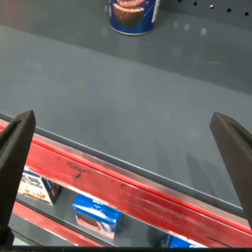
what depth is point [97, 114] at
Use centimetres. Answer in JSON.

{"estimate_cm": 22.6}

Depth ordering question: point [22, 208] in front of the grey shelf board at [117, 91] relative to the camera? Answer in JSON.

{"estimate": false}

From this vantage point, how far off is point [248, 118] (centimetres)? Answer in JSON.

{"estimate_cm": 23.4}

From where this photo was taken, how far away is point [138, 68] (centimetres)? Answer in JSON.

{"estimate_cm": 26.7}

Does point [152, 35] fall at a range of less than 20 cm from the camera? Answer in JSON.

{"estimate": false}

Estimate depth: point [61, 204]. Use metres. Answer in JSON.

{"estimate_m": 0.539}

